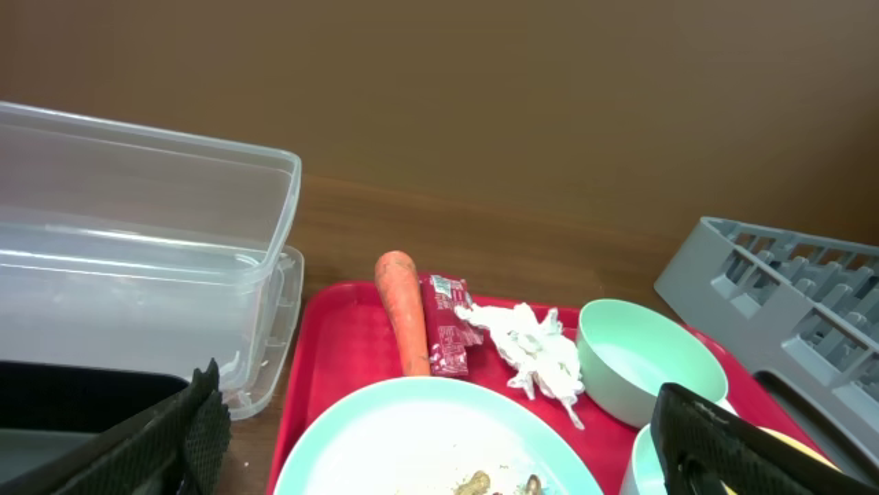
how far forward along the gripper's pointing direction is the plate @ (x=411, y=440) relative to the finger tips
around 12.6 centimetres
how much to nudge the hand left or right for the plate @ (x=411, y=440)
left 1.8 centimetres
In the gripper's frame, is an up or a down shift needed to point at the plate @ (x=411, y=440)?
down
